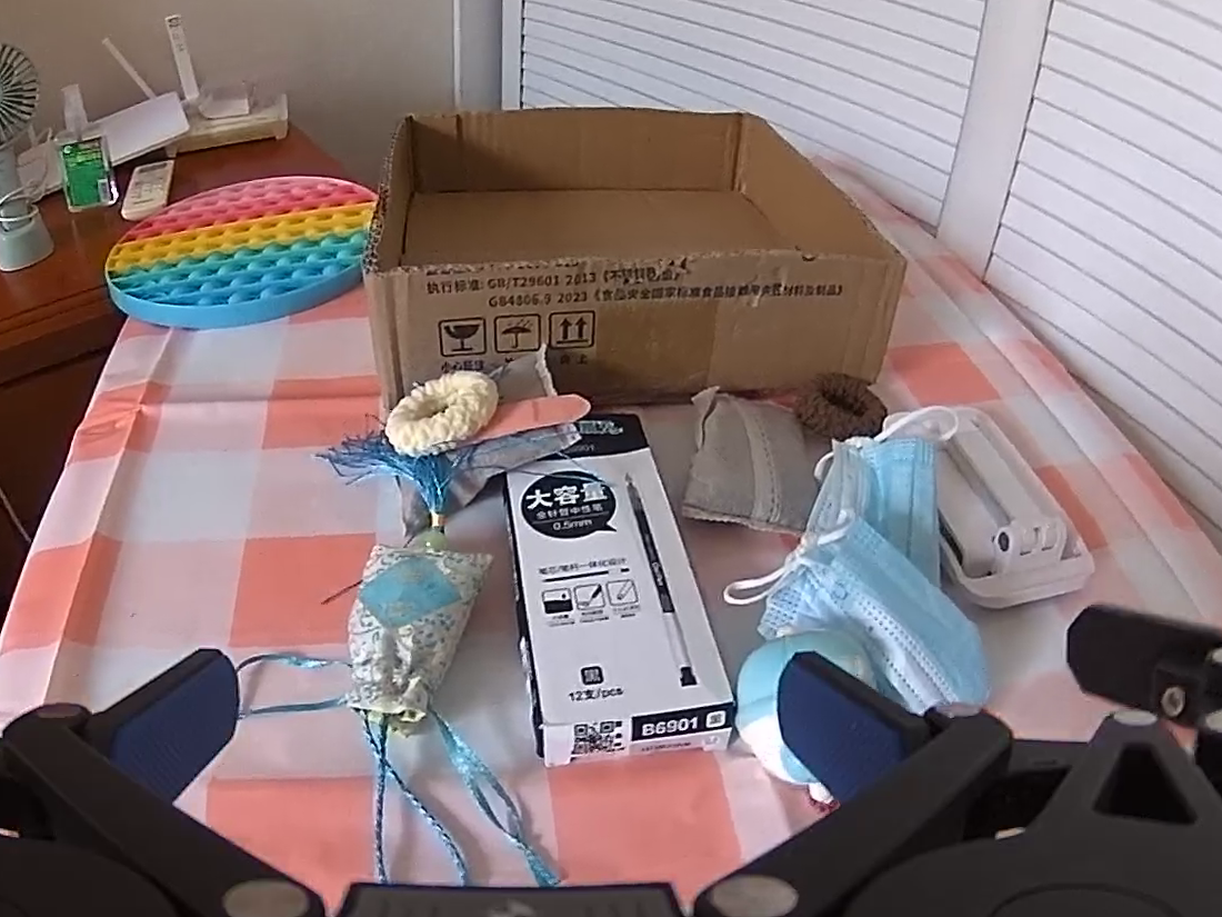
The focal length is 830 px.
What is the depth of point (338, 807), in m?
0.245
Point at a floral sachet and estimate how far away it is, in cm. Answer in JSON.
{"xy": [409, 623], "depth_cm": 27.3}
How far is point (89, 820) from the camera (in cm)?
6.7
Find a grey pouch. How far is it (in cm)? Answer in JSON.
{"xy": [744, 467], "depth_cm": 33.8}
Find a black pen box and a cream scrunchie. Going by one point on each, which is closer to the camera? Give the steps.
Black pen box: at (614, 595), depth ≈ 28.6 cm
Cream scrunchie: at (442, 411), depth ≈ 32.2 cm
Depths: 28.6 < 32.2
Answer: black pen box
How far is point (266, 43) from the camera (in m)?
0.944
